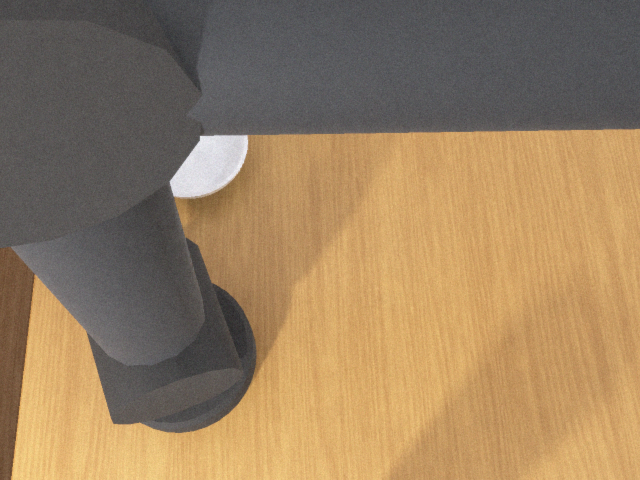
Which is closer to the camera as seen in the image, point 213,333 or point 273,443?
point 213,333

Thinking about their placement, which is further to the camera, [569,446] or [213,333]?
[569,446]

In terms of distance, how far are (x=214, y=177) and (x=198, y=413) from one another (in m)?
0.21

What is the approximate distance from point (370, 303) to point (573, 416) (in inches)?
7.10

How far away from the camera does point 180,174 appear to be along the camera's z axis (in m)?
0.60

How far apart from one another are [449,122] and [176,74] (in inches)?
3.03

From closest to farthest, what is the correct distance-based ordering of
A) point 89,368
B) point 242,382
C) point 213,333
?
point 213,333 → point 242,382 → point 89,368

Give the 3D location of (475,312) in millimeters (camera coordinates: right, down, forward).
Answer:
(128, 60, 554)

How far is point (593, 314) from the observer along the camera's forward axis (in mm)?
552

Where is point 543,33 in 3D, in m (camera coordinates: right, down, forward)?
(0.055, -0.051, 0.167)

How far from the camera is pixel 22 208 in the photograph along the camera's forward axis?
0.586ft

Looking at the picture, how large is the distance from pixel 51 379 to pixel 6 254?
0.76 m

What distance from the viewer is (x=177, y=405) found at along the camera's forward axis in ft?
1.51

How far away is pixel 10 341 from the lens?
1204 mm

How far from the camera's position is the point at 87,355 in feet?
1.78

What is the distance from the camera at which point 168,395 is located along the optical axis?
1.394ft

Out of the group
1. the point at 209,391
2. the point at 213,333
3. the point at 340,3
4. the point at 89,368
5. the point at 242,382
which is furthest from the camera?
the point at 89,368

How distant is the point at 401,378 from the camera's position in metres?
0.54

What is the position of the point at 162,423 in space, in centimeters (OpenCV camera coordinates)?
(-11.5, 13.4, 49.0)

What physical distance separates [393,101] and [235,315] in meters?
0.37

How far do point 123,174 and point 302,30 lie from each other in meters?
0.06

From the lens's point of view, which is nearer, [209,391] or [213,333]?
[213,333]

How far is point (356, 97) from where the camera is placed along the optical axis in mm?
172
